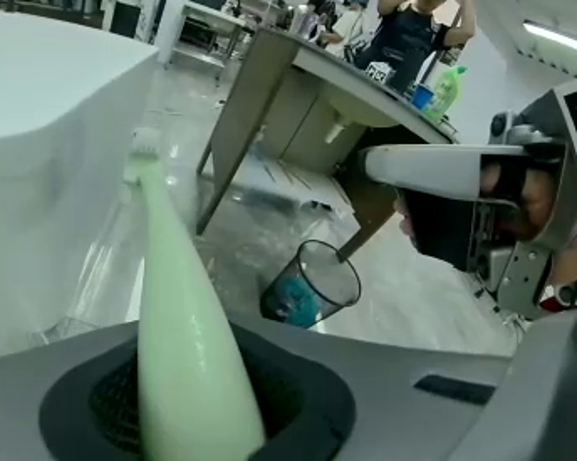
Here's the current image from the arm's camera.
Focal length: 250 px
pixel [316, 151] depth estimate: 53.5 inches
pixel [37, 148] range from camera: 6.7 inches
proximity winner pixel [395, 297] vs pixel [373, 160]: Pixel [373, 160]
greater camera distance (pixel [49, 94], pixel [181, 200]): Pixel [181, 200]
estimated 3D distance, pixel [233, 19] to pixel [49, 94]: 111.8 inches
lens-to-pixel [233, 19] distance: 83.5 inches
